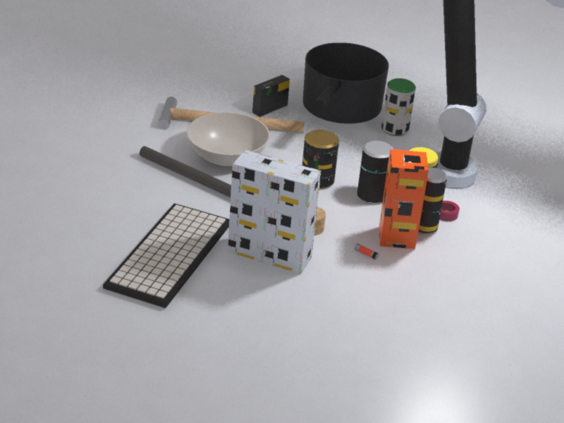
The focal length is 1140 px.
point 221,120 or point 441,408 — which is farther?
point 221,120

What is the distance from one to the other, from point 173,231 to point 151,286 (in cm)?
18.1

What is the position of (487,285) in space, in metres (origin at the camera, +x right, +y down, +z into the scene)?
(0.401, 0.144, 2.221)

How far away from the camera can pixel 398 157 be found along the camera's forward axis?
7.300 ft

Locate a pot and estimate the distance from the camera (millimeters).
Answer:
(342, 93), 2651 millimeters

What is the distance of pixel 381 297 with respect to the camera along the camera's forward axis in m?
2.164

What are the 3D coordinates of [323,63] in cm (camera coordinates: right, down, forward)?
(10.3, -36.6, 280.7)

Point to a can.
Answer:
[398,106]

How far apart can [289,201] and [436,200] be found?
342mm

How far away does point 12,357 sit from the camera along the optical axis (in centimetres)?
195.6

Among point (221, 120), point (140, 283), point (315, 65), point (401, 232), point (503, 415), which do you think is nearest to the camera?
point (503, 415)

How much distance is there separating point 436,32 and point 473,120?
81.2cm

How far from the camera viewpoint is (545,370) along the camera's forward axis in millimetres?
2027

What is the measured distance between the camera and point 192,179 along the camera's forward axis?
244.0 centimetres

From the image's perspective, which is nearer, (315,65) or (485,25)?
(315,65)

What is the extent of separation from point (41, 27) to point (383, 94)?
940 mm

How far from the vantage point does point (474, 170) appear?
250.1 cm

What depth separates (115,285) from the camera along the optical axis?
6.944 feet

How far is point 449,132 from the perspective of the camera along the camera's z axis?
243.7 centimetres
